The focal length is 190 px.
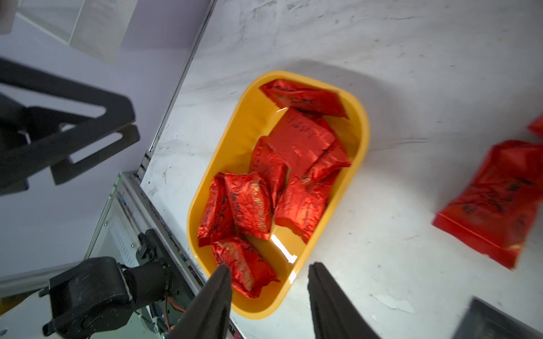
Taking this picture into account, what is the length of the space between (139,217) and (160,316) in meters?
0.20

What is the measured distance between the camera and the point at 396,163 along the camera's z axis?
20.6 centimetres

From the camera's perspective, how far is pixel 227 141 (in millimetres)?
257

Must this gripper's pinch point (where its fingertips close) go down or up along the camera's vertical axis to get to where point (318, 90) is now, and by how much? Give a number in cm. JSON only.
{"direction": "up", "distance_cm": 12.1}

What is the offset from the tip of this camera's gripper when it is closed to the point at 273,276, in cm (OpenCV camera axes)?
(0.6, 7.8, 14.1)

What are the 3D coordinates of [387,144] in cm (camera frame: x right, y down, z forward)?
(13.4, -2.2, 21.3)

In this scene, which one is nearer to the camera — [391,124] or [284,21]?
[391,124]

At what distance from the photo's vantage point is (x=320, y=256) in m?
0.23

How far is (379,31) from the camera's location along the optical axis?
0.23m

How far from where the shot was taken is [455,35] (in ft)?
0.64

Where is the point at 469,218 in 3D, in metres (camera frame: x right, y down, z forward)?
(0.166, 0.041, 0.156)

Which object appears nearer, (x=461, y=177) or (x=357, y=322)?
(x=357, y=322)

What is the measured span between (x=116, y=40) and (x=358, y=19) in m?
0.36

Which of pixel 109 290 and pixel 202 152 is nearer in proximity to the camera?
pixel 109 290

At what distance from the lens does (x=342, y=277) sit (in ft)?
0.71

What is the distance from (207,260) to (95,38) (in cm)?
33.0

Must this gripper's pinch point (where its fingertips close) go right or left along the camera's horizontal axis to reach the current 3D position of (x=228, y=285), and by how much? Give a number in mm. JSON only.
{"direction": "left", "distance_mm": 20}

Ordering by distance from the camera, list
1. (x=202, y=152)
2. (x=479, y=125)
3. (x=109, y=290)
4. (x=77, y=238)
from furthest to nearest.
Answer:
(x=77, y=238), (x=202, y=152), (x=109, y=290), (x=479, y=125)

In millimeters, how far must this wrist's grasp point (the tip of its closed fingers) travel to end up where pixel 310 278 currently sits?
21

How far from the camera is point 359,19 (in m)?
0.25

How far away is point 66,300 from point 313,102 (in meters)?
0.38

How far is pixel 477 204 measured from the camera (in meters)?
0.15

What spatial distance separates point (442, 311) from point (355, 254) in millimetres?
79

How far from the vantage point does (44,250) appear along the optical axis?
0.48 meters

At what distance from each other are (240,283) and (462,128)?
0.901 ft

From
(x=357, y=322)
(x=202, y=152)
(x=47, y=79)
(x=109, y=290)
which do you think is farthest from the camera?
(x=202, y=152)

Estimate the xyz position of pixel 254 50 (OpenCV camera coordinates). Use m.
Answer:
(-0.024, -0.189, 0.337)
